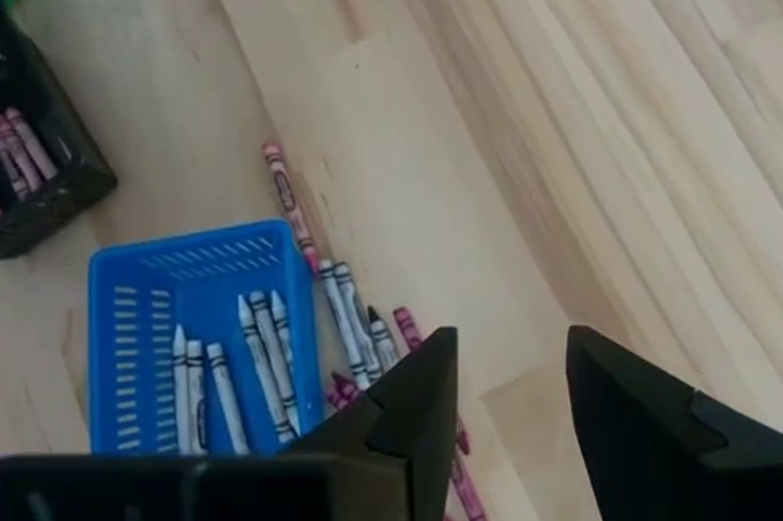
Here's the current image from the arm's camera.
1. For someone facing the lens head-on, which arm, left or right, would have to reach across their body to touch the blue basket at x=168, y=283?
left
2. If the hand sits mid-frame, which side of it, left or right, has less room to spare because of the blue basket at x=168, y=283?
left
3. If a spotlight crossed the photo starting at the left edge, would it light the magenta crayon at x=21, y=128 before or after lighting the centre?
before
